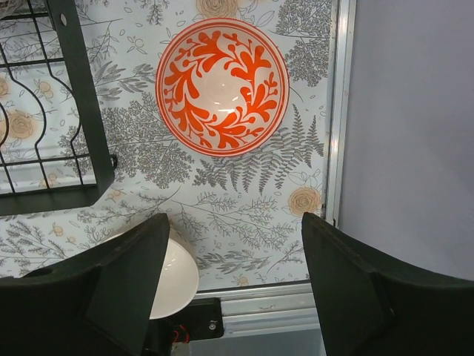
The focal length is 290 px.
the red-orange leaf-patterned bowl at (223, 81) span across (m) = 0.113
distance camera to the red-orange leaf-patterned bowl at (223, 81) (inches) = 11.3
